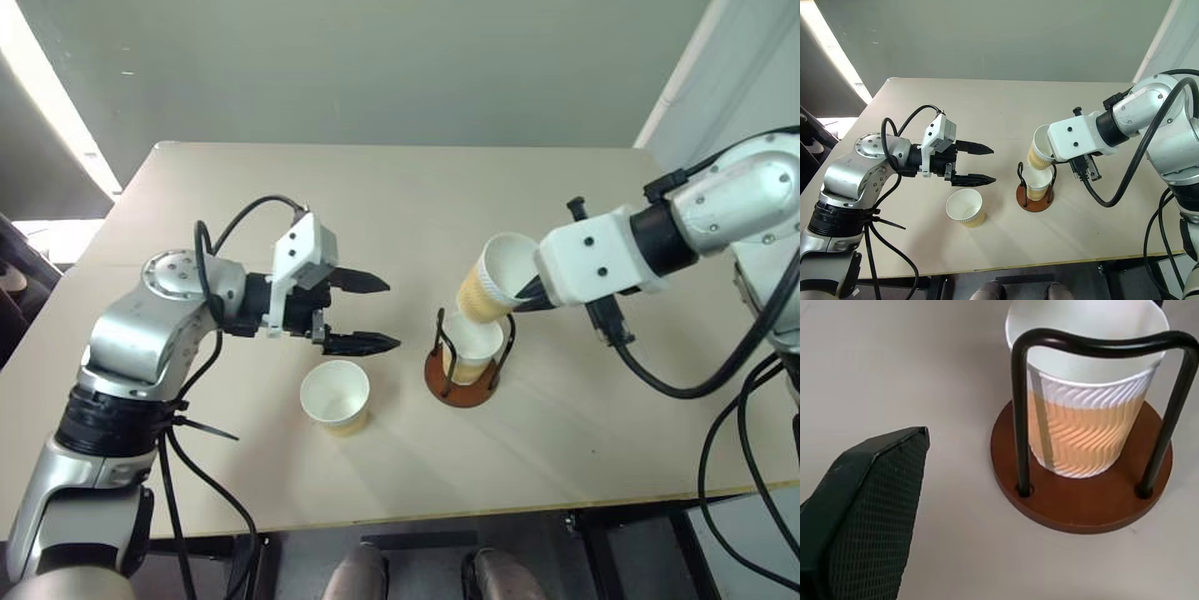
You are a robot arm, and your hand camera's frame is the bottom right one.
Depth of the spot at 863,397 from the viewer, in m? About 0.300 meters
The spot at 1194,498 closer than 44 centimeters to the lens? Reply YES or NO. YES
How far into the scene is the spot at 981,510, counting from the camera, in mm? About 251 millimeters
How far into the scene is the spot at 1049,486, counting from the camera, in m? About 0.246 meters
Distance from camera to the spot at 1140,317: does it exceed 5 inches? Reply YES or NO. YES
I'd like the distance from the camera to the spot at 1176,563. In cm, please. About 22.7 centimeters
